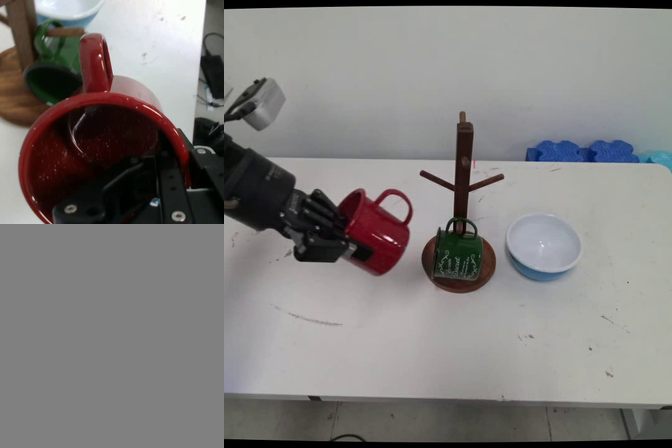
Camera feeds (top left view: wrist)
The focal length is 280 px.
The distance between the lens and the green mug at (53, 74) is 32 cm.
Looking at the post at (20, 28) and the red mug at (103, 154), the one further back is the post.
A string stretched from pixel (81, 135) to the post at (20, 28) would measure 16 cm.
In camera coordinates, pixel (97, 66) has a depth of 15 cm.
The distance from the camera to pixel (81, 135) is 21 cm.
